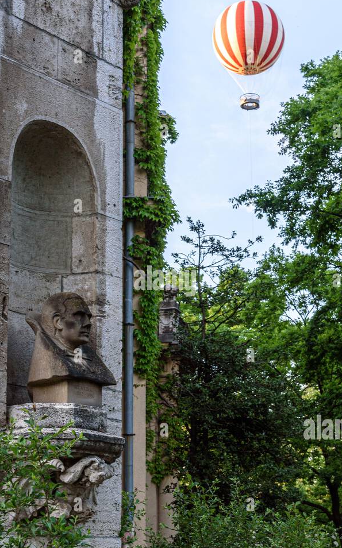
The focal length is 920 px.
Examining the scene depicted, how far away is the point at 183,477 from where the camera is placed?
52.6ft

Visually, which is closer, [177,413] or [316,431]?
[177,413]

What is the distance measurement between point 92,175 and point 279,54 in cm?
1687

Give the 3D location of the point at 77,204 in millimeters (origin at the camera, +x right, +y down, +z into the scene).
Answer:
(-681, -502, 6671)

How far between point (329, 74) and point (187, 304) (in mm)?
7518

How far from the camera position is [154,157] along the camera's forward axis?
14.7 metres

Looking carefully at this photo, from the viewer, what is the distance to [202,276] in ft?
61.1

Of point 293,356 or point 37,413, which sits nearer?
point 37,413

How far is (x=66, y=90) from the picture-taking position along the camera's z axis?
6.51 m

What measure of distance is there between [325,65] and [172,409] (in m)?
11.0

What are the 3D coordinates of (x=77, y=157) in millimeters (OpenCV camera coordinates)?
(-674, -841, 6656)

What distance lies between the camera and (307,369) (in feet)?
69.2

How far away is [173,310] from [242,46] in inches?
297

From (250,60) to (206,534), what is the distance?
54.0 ft

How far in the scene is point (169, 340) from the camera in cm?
1709

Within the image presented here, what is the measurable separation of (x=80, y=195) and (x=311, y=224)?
587 inches

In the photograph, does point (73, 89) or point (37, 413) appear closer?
point (37, 413)

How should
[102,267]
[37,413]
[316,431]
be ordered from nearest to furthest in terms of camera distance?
[37,413]
[102,267]
[316,431]

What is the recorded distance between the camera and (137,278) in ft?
46.8

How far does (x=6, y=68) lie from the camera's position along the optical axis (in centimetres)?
602

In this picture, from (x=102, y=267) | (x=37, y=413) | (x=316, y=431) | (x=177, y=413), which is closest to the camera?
(x=37, y=413)

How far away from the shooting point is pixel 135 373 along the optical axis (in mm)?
14378

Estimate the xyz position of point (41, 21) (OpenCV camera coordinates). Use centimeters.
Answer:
(-90, -174, 638)
